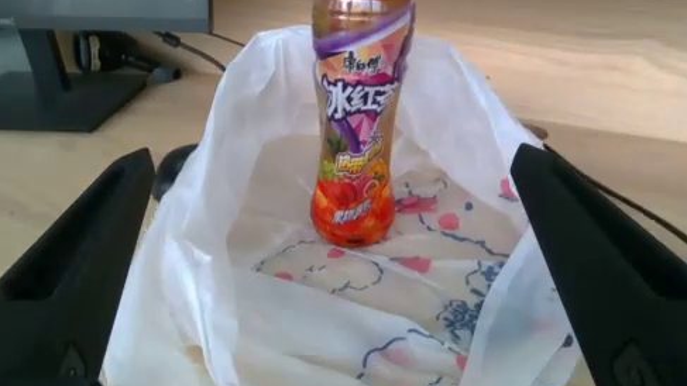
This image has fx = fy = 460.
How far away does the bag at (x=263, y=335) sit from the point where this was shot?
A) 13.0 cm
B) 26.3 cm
B
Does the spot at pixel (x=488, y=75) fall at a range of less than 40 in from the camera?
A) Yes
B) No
A
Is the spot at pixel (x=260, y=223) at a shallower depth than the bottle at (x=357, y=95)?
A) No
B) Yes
A
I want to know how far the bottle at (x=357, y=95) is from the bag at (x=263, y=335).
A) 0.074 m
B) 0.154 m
B
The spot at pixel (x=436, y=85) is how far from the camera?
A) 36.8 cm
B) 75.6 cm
A
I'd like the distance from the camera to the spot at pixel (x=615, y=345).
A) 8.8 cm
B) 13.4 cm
A
